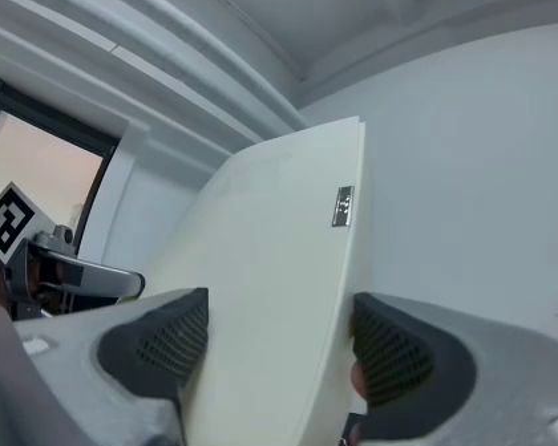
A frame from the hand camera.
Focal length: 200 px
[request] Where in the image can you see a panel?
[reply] 271,287
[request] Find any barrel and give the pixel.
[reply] not visible
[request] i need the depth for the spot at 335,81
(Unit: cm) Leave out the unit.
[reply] 165.2
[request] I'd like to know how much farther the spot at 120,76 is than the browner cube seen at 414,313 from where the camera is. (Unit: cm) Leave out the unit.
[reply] not found
